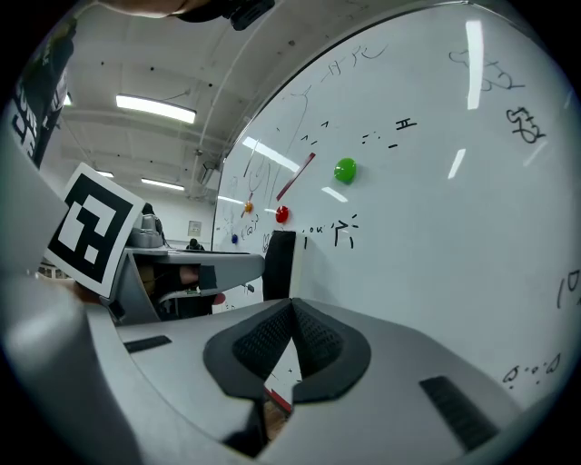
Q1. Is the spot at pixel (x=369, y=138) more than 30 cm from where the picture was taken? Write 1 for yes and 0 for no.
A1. 0

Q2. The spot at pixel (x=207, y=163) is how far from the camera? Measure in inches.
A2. ~100 in

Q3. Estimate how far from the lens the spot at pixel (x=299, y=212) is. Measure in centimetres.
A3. ~21 cm

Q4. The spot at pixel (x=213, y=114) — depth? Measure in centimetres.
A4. ~177 cm

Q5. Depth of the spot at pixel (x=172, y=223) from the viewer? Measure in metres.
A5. ~3.69 m

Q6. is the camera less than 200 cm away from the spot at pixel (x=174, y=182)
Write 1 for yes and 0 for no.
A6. 0

